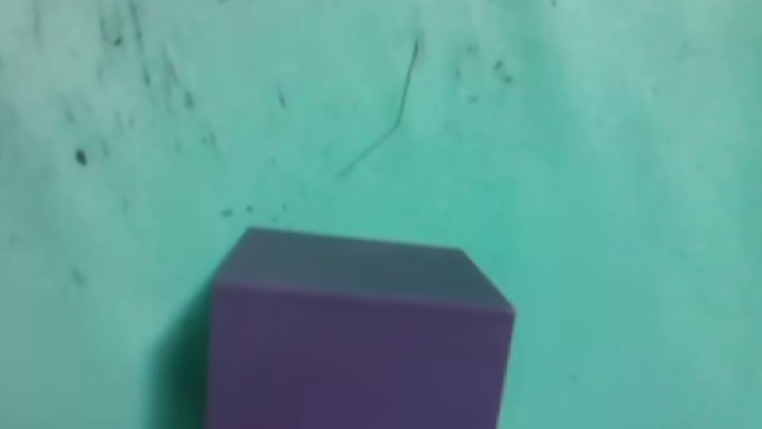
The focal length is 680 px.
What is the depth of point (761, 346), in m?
0.19
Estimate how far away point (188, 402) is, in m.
0.18
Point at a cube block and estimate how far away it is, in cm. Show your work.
Location: (347, 426)
Edge pixels: (207, 390), (498, 414)
Apparent span = √((498 - 207)² + (414 - 390)²) = 292 px
Real span ≈ 5.4 cm
Distance = focal length · real span / apparent span = 680 · 5.4 / 292 = 12.6 cm
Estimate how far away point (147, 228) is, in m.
0.17
